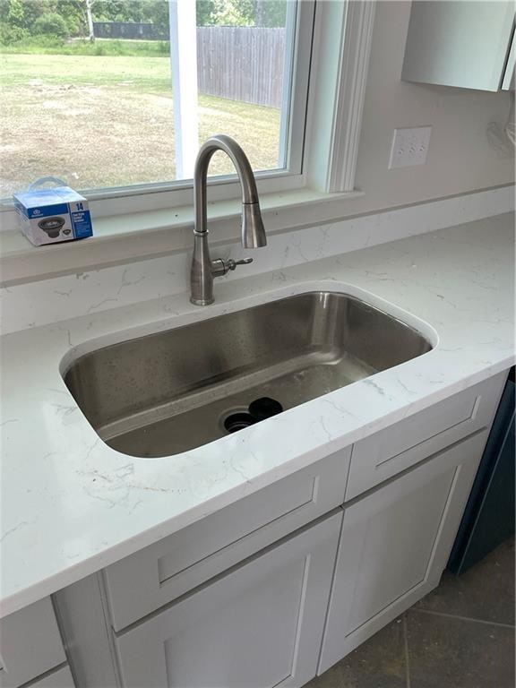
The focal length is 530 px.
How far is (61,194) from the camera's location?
101 cm

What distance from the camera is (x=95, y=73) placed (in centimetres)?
105

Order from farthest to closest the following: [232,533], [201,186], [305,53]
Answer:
[305,53], [201,186], [232,533]

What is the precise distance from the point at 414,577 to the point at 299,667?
369 millimetres

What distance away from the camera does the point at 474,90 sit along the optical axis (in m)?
1.56

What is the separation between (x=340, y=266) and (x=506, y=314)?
0.42m

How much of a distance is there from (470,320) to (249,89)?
0.74 metres

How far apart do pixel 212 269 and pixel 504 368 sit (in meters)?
0.62

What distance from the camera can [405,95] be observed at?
1.40m

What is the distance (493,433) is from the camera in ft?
4.03

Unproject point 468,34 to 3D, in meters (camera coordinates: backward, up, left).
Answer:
(-1.21, 0.71, -0.48)

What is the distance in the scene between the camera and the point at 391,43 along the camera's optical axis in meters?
1.30

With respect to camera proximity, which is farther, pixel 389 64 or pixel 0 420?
pixel 389 64

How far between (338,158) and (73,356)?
810 millimetres

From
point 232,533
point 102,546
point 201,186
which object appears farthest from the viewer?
point 201,186

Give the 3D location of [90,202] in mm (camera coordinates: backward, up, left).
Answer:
(-1121, 300, 353)

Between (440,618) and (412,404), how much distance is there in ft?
3.12

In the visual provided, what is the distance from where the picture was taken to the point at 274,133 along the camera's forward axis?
1351 mm

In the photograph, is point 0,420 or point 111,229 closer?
point 0,420

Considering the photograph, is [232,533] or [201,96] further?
[201,96]

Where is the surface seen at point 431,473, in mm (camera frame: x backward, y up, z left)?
(-1114, -272, -364)

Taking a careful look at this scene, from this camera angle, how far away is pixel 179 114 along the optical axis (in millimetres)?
1188

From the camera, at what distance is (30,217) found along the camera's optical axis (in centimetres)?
95
